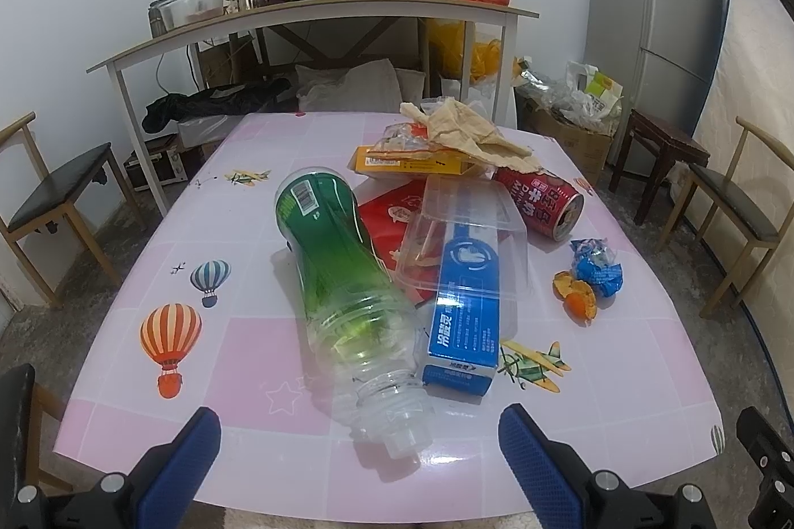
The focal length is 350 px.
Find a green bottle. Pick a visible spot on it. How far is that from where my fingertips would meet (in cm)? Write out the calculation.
Where the fingertips would meet: pixel (360, 405), depth ≈ 13.1 cm
Green bottle: pixel (360, 320), depth ≈ 19.7 cm
Forward = object depth - fingertip depth = 19.7 - 13.1 = 6.6 cm
Right of the fingertips ≈ 0.0 cm
Down from the fingertips ≈ -3.1 cm
Straight-line distance = √(forward² + right² + down²) = √(6.6² + 0.0² + (-3.1)²) = 7.3 cm
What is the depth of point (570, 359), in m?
0.243
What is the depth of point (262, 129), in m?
0.588
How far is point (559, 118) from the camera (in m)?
1.197
